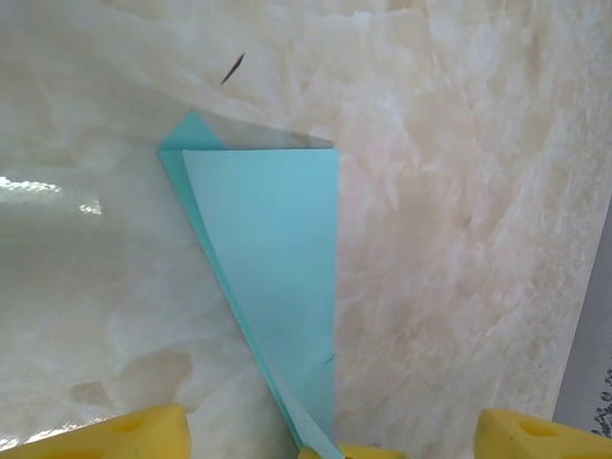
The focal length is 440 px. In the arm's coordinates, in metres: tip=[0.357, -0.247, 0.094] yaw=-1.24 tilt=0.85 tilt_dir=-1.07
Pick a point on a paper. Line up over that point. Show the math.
Paper: pixel (262, 205)
Where the gripper would land: (156, 320)
Offset right in the image ≈ 0.045 m
Offset up in the image ≈ 0.033 m
Image right, in the arm's axes = (cos(yaw), sin(yaw)) = (cos(-1.24), sin(-1.24)) = (0.325, -0.946)
Image up, in the arm's axes = (-sin(yaw), cos(yaw)) = (0.946, 0.325)
Move = offset right × image right + offset up × image up = 0.045 × (0.325, -0.946) + 0.033 × (0.946, 0.325) = (0.046, -0.032) m
Goal = tip + move = (0.357, -0.247) + (0.046, -0.032) = (0.403, -0.279) m
Distance to move = √(0.046² + (-0.032)²) = 0.056 m
Lined up before the move (within 0.02 m)? 0.056 ≥ 0.02, so no
